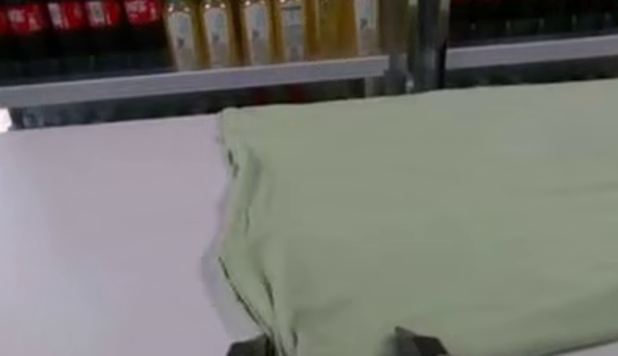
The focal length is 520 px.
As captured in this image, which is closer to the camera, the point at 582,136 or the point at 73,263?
the point at 73,263

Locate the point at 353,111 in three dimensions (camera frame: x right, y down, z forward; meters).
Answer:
(0.045, -0.067, 0.537)

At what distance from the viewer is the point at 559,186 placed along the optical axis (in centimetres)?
37.2

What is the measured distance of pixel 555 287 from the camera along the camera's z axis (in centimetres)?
27.5

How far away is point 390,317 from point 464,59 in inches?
37.39

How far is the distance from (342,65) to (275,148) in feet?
2.167

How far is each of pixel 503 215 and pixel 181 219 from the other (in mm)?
223

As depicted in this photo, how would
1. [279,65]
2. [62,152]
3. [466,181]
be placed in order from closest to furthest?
1. [466,181]
2. [62,152]
3. [279,65]

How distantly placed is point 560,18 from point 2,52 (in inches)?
44.96

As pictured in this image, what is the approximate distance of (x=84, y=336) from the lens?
0.261 metres

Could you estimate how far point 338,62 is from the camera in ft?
3.547

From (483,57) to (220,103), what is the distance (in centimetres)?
62.6

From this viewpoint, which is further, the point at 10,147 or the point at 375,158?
the point at 10,147

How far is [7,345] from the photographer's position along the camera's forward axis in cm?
25.8

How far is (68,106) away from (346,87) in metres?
0.690

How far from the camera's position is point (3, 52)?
1.030 meters

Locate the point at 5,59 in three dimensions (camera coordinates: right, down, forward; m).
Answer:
(-0.599, -0.233, 1.035)

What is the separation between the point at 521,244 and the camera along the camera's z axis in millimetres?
317

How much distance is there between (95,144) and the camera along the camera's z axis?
49.5 centimetres

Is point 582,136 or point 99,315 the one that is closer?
point 99,315

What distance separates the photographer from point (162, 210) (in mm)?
381

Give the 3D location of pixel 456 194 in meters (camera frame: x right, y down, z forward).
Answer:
(0.107, 0.012, 0.378)

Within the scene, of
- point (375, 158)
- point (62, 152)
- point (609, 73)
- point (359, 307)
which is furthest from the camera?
point (609, 73)
